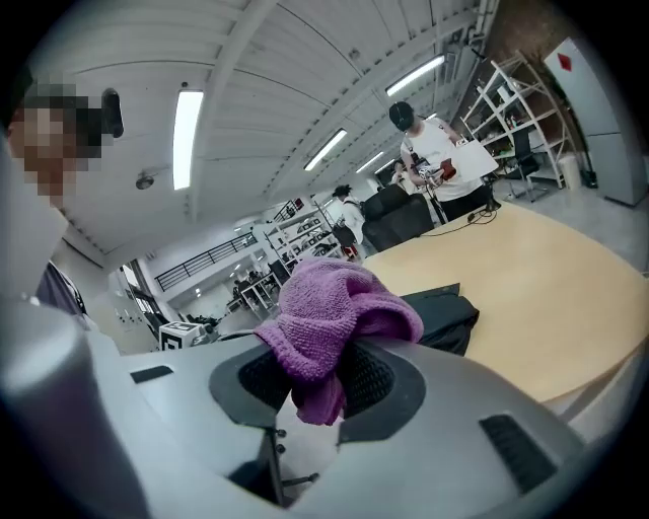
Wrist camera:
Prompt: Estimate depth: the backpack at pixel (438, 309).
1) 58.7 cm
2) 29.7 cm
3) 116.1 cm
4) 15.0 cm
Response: 2)

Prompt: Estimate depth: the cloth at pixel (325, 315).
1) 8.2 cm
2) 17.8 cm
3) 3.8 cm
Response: 1)

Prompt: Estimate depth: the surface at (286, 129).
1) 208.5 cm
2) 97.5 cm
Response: 1)

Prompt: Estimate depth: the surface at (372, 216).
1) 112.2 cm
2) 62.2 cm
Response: 1)

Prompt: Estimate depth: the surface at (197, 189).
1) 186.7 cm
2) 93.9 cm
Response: 1)

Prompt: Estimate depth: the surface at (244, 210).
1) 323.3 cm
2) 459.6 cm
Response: 1)

